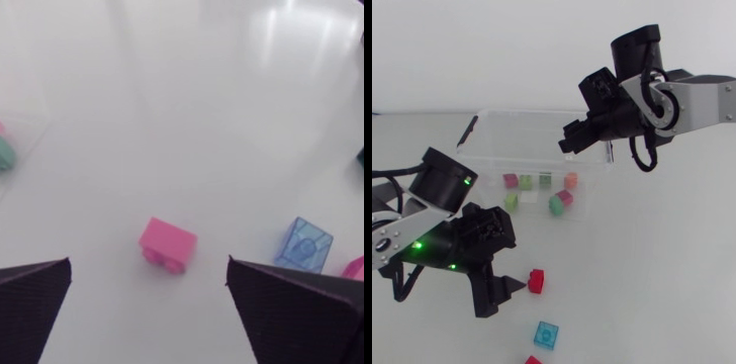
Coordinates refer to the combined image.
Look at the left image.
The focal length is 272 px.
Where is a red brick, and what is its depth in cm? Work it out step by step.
Position in the image: (168, 244)
Edge pixels: (141, 236), (191, 257)
Size in pixels = sqrt((191 - 141)**2 + (257 - 236)**2) = 54 px
True size ~ 3.3 cm
Distance = focal length * true size / size in pixels = 272 * 3.3 / 54 = 16.6 cm
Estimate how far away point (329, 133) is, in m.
0.212
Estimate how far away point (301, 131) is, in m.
0.218
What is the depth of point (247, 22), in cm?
30.6
